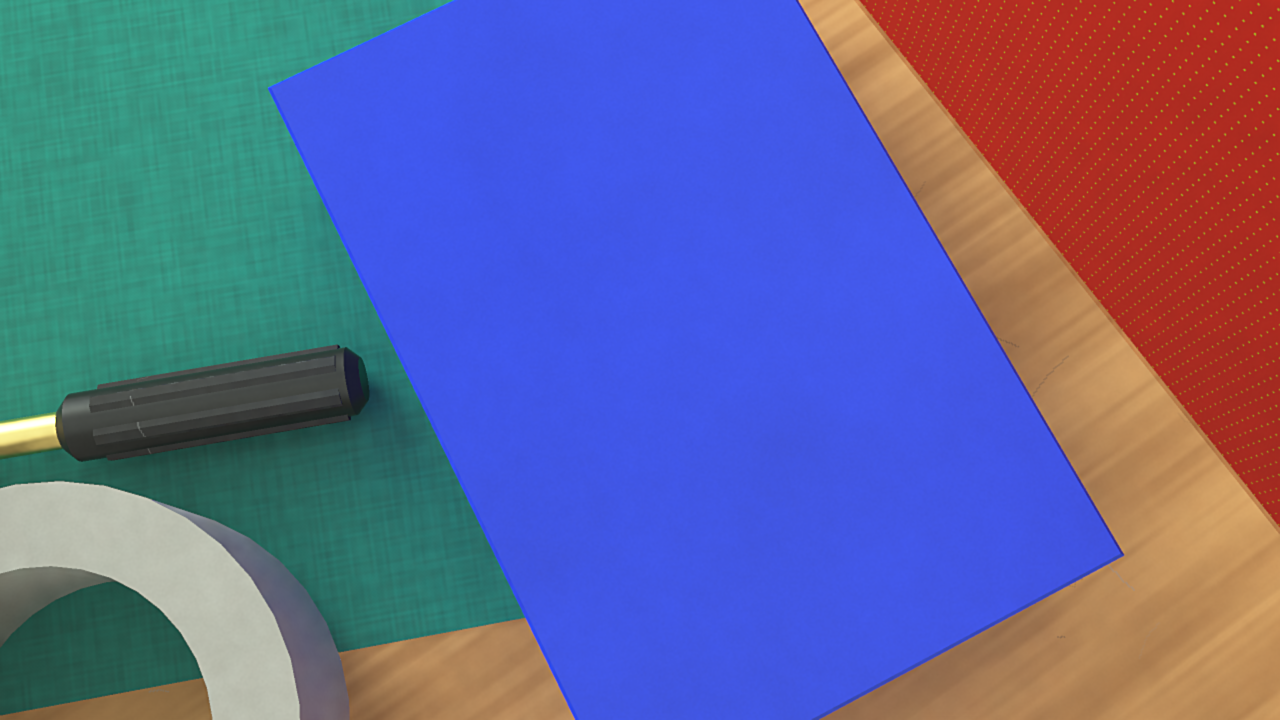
Looking at this photo, what's the depth of pixel (466, 456)? Round it.
The distance between the camera and pixel (466, 456) comes out to 11 in.
How much farther than pixel (597, 399) is pixel (1183, 382) from the camera? Round it.
With pixel (597, 399) set to zero depth, pixel (1183, 382) sits at 30 in.
Is the screwdriver at (197, 407) in excess of 30 in from the lens? Answer yes or no.
no
Now find how far the screwdriver at (197, 407) is from pixel (772, 530). Round it.
Taking depth into account, pixel (772, 530) and the screwdriver at (197, 407) are 6 in apart.
Judging from the image, how far is pixel (997, 153) from pixel (305, 80)? Round it.
The real-world distance between pixel (997, 153) and pixel (305, 80) is approximately 34 in.
does the camera sit more than 18 in from pixel (305, 80)
Answer yes or no.
no
Tell me the distance between the camera and pixel (997, 153). Round it.
Pixel (997, 153) has a depth from the camera of 43 in.
